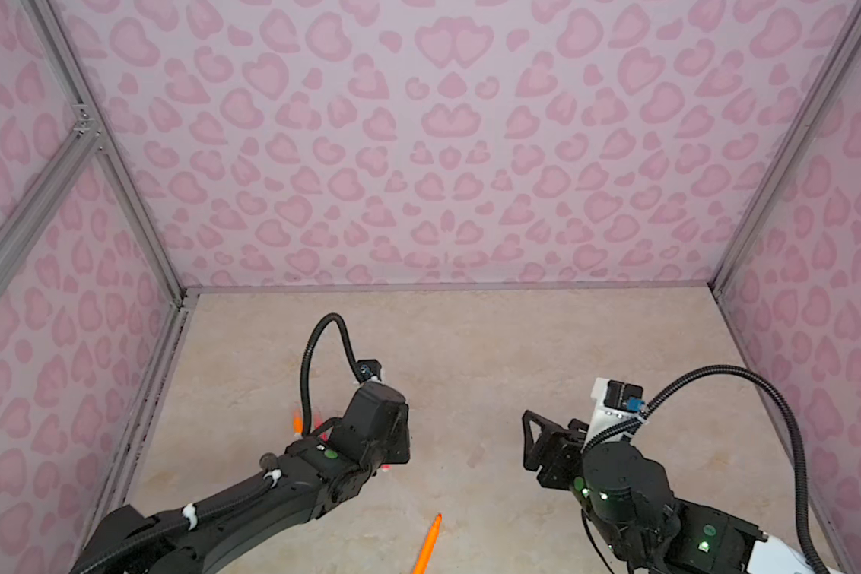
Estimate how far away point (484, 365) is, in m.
1.105
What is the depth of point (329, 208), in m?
1.115
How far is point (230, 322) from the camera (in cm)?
119.0
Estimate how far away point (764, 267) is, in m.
1.122
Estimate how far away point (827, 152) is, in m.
0.941
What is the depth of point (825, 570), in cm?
48.7
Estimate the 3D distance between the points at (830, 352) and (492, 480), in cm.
60.4
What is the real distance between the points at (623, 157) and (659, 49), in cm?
18.8
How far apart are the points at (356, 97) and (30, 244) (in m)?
0.535
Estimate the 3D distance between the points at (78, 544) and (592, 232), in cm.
109.4
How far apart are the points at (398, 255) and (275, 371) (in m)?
0.350
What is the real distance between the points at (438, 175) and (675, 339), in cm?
57.8
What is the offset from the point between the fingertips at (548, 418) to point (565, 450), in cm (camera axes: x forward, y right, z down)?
-10.8, -0.6, 2.0
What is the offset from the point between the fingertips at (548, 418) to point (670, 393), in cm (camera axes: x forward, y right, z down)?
-13.6, 9.8, -4.6
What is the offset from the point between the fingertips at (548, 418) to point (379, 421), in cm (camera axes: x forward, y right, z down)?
-5.7, -21.5, -0.5
